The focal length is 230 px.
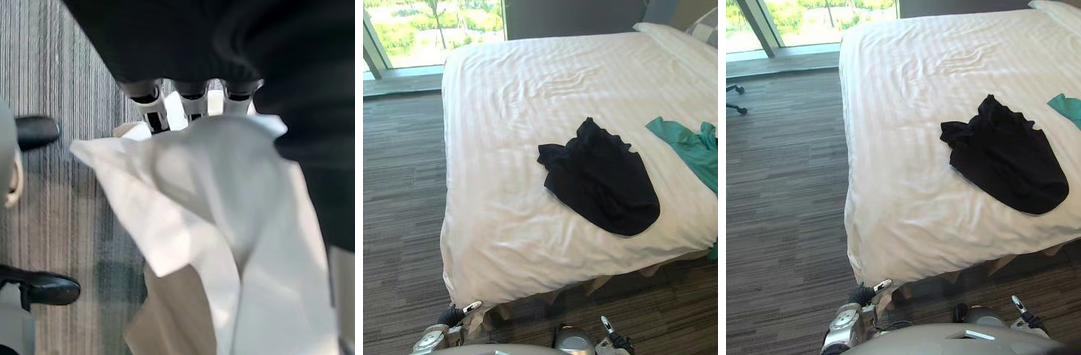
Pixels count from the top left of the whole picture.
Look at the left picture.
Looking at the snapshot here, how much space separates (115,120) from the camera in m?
0.58

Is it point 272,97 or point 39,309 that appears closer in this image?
point 272,97

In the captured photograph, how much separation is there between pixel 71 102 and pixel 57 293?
459 millimetres

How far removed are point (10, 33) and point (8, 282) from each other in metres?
0.56

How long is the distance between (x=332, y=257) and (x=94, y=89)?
606 mm

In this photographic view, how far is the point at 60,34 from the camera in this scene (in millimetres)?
558

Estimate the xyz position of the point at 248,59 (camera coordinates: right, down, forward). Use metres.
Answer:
(0.020, -0.033, 0.063)

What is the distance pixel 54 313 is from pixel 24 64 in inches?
23.66

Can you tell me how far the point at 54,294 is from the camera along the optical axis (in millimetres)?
603

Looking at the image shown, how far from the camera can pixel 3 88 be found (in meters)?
0.57

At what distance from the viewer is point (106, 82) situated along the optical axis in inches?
22.51

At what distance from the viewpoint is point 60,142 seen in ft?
1.92

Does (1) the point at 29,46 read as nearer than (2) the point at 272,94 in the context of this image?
No

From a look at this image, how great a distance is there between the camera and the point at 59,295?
23.81 inches

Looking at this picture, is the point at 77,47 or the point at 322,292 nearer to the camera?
the point at 322,292

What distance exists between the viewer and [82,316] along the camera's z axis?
63.6 cm

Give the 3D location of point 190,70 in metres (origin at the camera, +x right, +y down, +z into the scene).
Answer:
(0.005, -0.040, 0.087)

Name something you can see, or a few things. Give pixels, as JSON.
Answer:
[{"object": "white cover", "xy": [209, 191]}]
